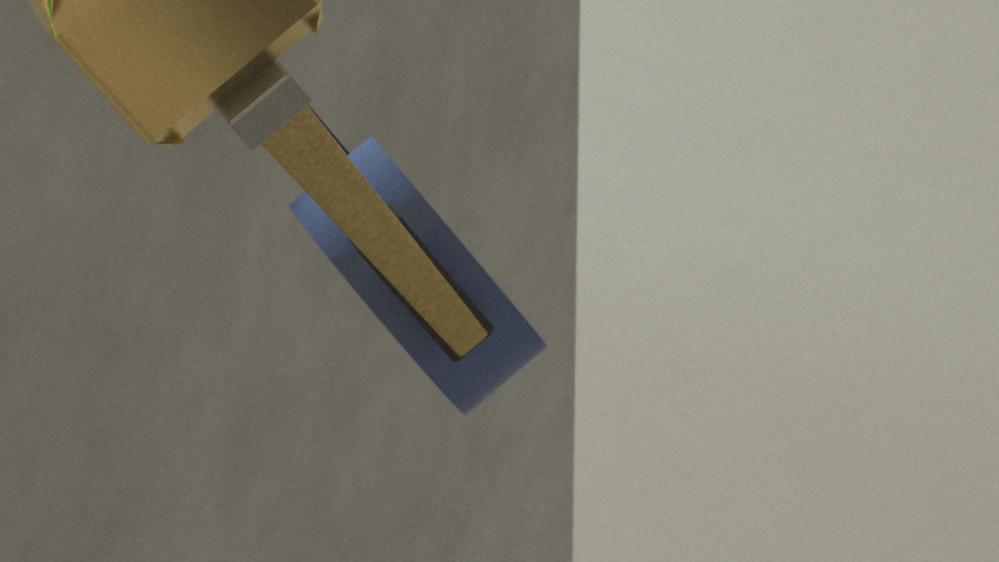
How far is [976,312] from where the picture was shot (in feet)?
6.331

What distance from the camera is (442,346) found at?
47.7 centimetres

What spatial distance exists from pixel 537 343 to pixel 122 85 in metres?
0.116

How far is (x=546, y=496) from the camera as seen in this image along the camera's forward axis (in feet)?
4.127

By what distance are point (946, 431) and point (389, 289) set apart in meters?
1.399

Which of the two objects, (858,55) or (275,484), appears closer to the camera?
(275,484)

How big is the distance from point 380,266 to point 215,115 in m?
0.362

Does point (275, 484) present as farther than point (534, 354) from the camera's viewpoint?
Yes

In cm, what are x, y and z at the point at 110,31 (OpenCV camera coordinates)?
(-5.5, -3.5, 40.3)

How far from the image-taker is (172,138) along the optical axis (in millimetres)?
415

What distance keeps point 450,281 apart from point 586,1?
1.741m

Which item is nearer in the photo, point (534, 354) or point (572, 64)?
point (534, 354)

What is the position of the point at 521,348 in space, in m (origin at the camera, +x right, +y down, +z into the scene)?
(0.004, 0.012, 0.495)

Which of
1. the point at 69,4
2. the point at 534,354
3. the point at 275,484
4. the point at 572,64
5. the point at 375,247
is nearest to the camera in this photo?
the point at 69,4

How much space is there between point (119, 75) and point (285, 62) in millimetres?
449

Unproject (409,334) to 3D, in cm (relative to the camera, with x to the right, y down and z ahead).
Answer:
(-1.5, 0.9, 48.3)

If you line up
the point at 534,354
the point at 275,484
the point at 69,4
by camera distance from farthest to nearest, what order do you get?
the point at 275,484
the point at 534,354
the point at 69,4

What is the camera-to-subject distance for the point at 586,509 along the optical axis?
1795 millimetres

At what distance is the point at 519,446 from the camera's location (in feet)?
3.931

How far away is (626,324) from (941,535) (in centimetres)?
27.2

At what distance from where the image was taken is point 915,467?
5.972ft

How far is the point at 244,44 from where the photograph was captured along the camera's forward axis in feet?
1.346

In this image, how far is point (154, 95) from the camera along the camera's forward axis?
0.409 m
